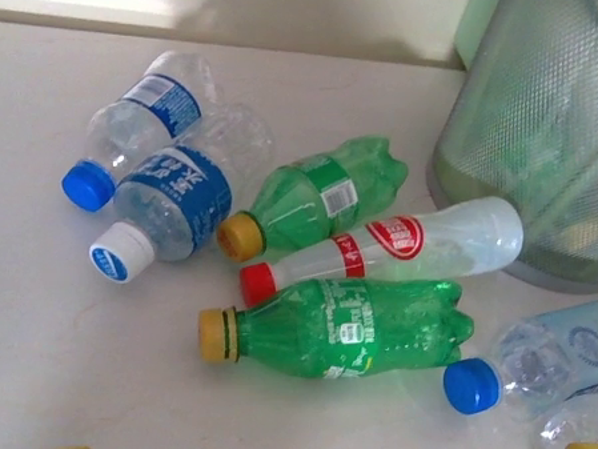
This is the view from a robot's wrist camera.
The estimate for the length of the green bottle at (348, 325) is 0.160 metres.
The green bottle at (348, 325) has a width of 0.054 metres.
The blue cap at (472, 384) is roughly 0.032 metres across.
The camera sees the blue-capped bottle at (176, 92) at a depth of 0.383 metres.
